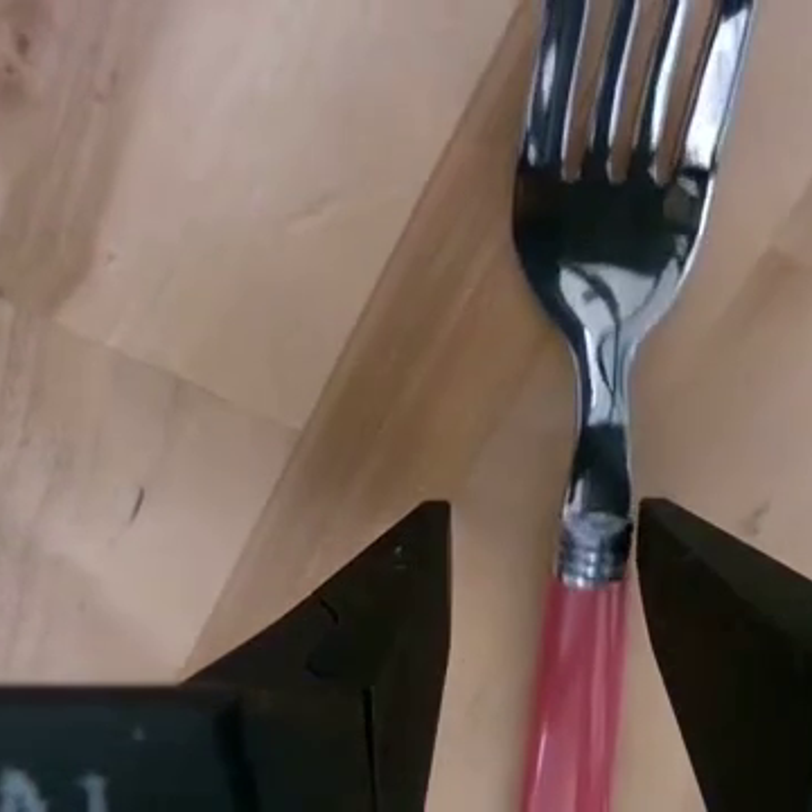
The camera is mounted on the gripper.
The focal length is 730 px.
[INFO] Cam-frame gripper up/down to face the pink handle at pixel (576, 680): down
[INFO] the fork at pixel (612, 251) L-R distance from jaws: 0.9 centimeters right
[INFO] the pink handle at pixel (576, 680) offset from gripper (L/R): 0.7 centimeters right
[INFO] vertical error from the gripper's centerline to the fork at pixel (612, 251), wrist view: 4.2 centimeters up
